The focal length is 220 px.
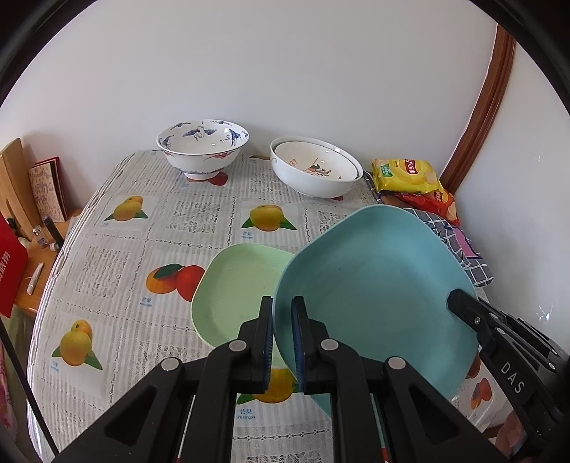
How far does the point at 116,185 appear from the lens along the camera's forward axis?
34.1 centimetres

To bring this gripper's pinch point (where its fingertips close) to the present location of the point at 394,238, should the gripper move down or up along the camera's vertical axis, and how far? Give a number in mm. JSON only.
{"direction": "up", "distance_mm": 42}

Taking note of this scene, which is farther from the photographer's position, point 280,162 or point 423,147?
point 423,147

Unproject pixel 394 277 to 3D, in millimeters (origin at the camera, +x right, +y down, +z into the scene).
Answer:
(85, 23, 149)

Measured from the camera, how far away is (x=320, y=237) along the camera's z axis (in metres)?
0.13

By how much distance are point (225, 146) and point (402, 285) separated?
435mm

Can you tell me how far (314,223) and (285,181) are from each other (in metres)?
0.10

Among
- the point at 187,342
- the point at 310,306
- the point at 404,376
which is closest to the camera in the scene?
the point at 404,376

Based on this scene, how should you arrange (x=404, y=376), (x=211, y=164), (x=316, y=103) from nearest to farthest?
(x=404, y=376) → (x=211, y=164) → (x=316, y=103)

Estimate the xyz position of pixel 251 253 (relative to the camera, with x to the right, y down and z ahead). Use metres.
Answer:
(-0.038, 0.006, 0.278)

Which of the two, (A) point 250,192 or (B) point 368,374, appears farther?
(A) point 250,192

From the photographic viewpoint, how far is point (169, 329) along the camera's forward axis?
214mm

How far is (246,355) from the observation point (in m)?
0.07

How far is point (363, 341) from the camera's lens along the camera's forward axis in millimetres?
128

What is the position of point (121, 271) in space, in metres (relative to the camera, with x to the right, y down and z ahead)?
(-0.217, 0.032, 0.239)

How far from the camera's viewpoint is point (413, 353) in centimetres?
12.5

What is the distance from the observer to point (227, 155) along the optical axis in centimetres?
34.4

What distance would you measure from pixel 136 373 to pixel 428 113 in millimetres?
821

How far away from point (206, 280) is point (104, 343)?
0.16m

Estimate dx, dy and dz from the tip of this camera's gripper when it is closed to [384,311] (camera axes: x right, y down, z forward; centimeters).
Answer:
(7.3, 1.0, 0.7)

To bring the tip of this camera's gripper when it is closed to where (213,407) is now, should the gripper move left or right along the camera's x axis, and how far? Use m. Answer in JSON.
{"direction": "left", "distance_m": 0.019}

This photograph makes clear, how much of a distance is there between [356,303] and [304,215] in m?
0.26

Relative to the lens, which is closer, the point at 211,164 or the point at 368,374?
the point at 368,374

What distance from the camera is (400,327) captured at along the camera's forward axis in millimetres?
134

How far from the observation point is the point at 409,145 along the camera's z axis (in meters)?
0.52

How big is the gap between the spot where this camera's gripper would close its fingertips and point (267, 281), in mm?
143

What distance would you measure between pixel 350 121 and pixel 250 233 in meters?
0.39
